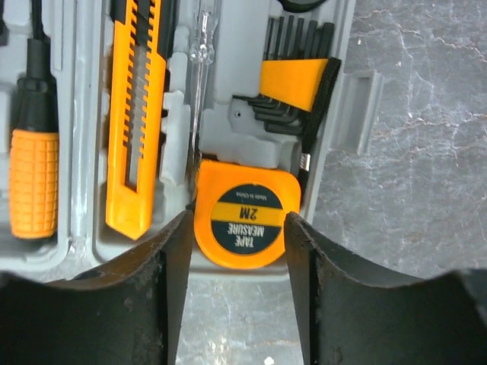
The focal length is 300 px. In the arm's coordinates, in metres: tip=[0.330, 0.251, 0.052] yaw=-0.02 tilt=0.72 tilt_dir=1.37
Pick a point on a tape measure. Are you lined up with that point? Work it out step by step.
Tape measure: pixel (244, 203)
Spot straight below the gripper: (235, 213)
Gap right in the image ≈ 0.006 m
Gap up in the image ≈ 0.005 m
Image right, in the arm's axes = (cos(yaw), sin(yaw)) = (cos(-0.02), sin(-0.02)) = (1.000, -0.020)
Image up, in the arm's axes = (-sin(yaw), cos(yaw)) = (0.020, 1.000)
Move = gap right × image right + gap up × image up = 0.006 × (1.000, -0.020) + 0.005 × (0.020, 1.000) = (0.006, 0.005) m
Goal = tip + move = (0.330, 0.251) + (0.006, 0.005) = (0.336, 0.256) m
Length of the move = √(0.006² + 0.005²) = 0.008 m
Lined up (within 0.02 m)? 0.008 < 0.02, so yes
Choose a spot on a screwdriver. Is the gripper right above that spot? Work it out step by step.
Screwdriver: pixel (34, 150)
Spot straight below the gripper: (235, 213)
Gap right in the image ≈ -0.094 m
Gap up in the image ≈ 0.035 m
Image right, in the arm's axes = (cos(yaw), sin(yaw)) = (cos(-0.02), sin(-0.02)) = (1.000, -0.020)
Image up, in the arm's axes = (-sin(yaw), cos(yaw)) = (0.020, 1.000)
Move = gap right × image right + gap up × image up = -0.094 × (1.000, -0.020) + 0.035 × (0.020, 1.000) = (-0.093, 0.037) m
Goal = tip + move = (0.330, 0.251) + (-0.093, 0.037) = (0.237, 0.288) m
Length of the move = √((-0.093)² + 0.037²) = 0.100 m
Lined up (within 0.02 m)? 0.100 ≥ 0.02, so no
